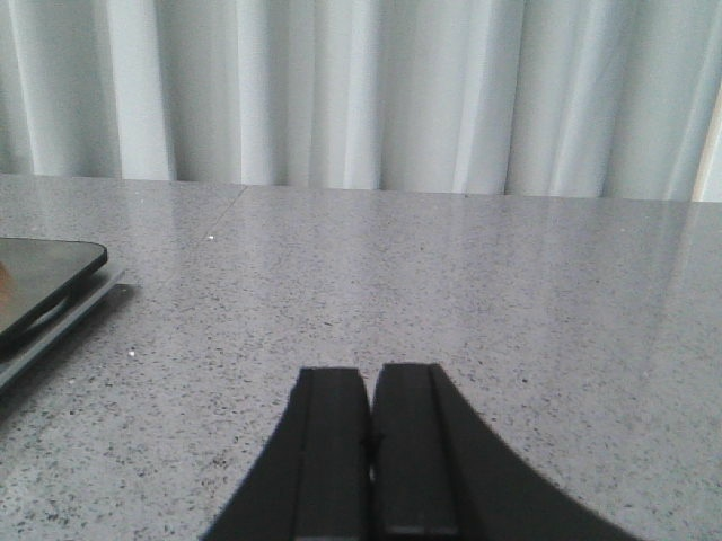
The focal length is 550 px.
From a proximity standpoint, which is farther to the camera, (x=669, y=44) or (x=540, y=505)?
(x=669, y=44)

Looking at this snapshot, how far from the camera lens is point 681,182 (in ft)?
2.293

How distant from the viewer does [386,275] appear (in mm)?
445

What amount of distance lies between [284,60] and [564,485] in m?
0.565

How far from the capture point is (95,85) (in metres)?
0.683

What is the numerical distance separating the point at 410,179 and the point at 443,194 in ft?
0.158

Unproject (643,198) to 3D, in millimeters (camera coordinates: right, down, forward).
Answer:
(362, -74, 709)

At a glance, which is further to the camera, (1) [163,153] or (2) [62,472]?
(1) [163,153]

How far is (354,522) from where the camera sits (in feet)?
0.224

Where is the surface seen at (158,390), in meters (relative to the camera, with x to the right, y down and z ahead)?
(-0.104, 0.070, 0.293)

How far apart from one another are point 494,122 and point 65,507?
59.2 centimetres

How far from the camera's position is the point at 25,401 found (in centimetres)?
27.8

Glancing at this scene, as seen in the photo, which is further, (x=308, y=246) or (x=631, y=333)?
(x=308, y=246)

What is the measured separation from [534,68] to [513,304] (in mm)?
368

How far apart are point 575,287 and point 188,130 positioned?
0.494 m

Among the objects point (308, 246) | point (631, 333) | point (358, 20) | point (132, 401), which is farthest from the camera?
point (358, 20)

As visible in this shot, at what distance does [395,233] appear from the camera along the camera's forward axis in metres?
0.543

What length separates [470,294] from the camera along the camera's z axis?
0.419 m

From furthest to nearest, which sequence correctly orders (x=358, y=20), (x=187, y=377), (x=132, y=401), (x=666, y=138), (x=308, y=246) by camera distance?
(x=666, y=138) → (x=358, y=20) → (x=308, y=246) → (x=187, y=377) → (x=132, y=401)

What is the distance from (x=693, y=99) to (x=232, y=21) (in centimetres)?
54.7

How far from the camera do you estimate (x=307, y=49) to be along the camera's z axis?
660mm

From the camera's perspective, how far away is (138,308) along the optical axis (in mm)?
376

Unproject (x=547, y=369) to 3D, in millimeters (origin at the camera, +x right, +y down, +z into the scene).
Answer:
(111, 65, 326)
